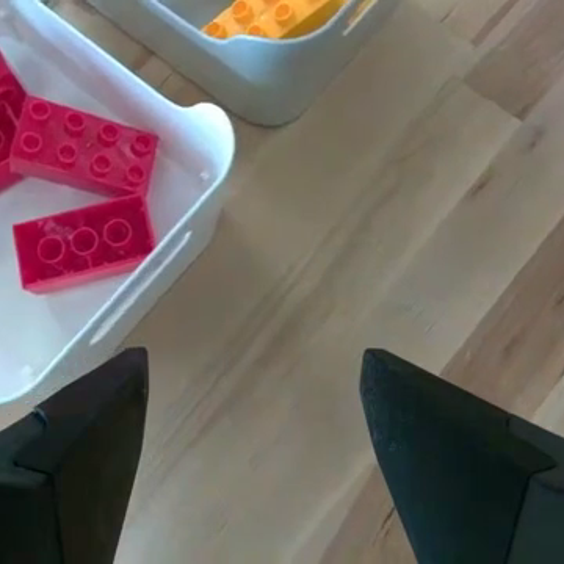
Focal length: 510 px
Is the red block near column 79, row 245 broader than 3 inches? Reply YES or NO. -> NO
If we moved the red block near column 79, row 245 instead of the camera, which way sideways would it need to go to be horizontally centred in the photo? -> right
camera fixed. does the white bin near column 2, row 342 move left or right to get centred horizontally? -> right
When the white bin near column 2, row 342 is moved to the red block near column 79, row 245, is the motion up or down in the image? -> up
